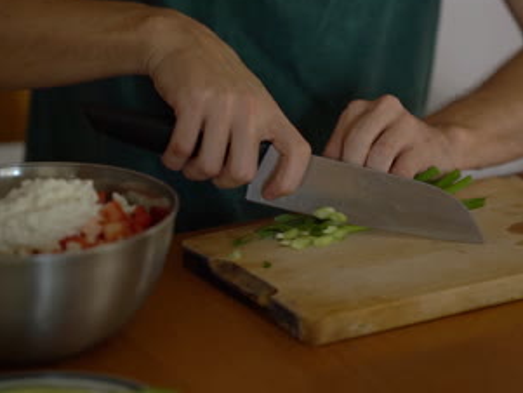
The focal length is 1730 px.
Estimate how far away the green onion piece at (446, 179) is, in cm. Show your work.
Edges: (437, 186), (460, 171)
Real size: about 2.4 cm
Apparent size = sqrt((460 - 437)^2 + (186 - 171)^2) = 27 px
Depth = focal length * real size / apparent size = 1730 * 2.4 / 27 = 153.8 cm
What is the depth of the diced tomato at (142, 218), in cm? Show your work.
Edges: (139, 205), (139, 233)
Real size: about 2.0 cm
Apparent size = 233 - 205 = 28 px
Depth = focal length * real size / apparent size = 1730 * 2.0 / 28 = 123.6 cm
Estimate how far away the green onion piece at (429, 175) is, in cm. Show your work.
Edges: (417, 180), (438, 169)
Real size: about 2.1 cm
Apparent size = sqrt((438 - 417)^2 + (180 - 169)^2) = 24 px
Depth = focal length * real size / apparent size = 1730 * 2.1 / 24 = 151.4 cm
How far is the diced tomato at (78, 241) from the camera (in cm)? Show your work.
Edges: (58, 242), (98, 239)
Real size: about 2.8 cm
Apparent size = sqrt((98 - 58)^2 + (242 - 239)^2) = 40 px
Depth = focal length * real size / apparent size = 1730 * 2.8 / 40 = 121.1 cm
